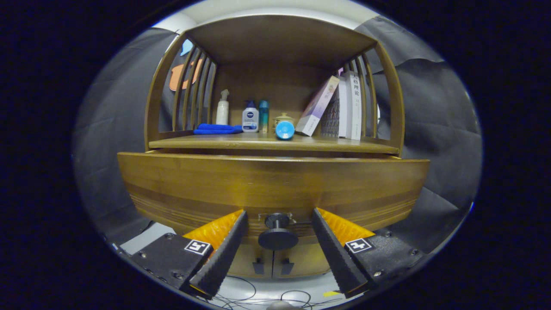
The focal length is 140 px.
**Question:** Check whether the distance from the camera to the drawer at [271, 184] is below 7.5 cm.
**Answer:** Nope

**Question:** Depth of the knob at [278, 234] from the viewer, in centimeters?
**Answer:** Estimated at 11.0 cm.

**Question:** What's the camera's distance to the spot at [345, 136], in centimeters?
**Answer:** The depth is 39.4 cm.

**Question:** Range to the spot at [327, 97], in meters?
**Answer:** Its depth is about 0.350 m.

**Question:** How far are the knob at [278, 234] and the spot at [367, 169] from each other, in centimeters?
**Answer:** Just about 13.1 cm.

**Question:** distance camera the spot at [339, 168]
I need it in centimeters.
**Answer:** The depth is 14.0 cm.

